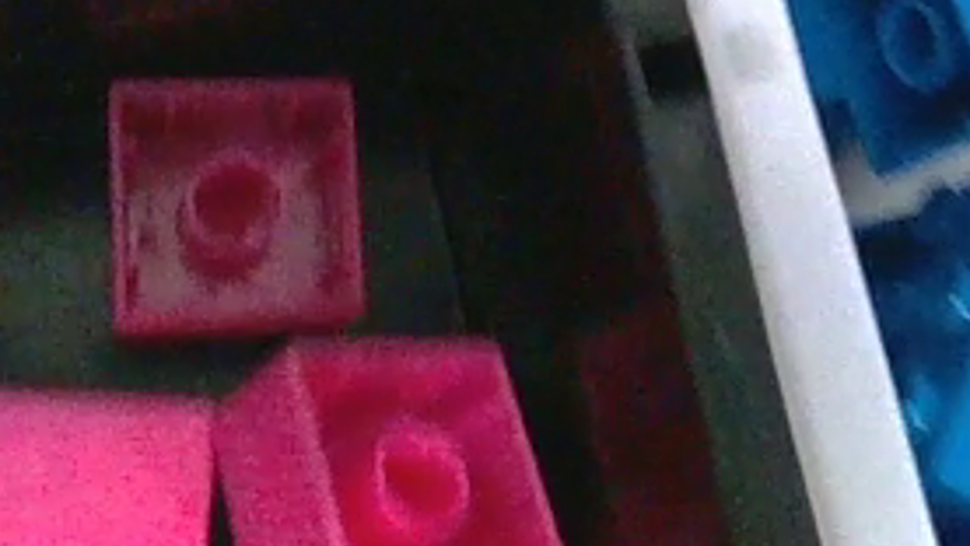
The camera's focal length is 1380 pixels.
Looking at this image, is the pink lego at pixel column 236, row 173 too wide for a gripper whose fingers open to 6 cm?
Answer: Nope.
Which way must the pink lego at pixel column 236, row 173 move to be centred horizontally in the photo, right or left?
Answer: Right.
